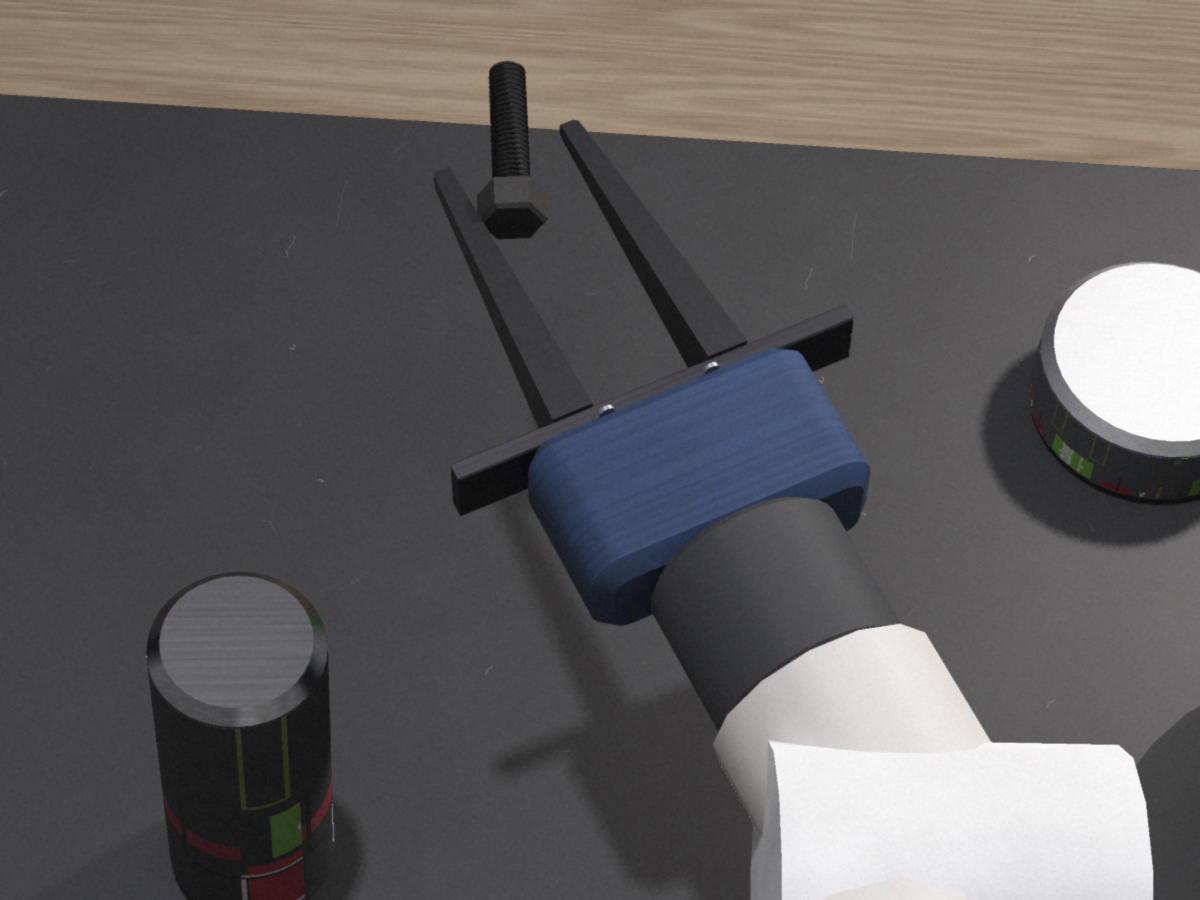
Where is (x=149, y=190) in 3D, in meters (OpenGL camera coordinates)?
(-0.167, 0.096, -1.241)

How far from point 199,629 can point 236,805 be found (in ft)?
0.20

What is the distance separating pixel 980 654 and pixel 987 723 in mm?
27

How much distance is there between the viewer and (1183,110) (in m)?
2.13

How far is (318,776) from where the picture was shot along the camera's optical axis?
102.1cm

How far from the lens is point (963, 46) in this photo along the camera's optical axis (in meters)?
2.15

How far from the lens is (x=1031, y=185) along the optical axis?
1.26 metres

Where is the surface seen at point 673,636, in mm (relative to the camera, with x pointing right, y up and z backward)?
(21, -53, -941)

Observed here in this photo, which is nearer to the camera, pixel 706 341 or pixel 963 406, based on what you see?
pixel 706 341

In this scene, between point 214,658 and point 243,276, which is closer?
point 214,658

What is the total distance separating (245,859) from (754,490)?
21.1 centimetres

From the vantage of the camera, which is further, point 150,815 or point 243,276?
point 243,276

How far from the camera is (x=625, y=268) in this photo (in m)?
1.23

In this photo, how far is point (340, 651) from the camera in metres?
1.13

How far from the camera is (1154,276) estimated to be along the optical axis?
3.929 feet

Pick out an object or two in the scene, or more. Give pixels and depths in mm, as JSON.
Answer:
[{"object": "bolt", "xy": [511, 182], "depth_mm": 1016}]

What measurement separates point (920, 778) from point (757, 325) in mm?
366

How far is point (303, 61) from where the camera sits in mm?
2111
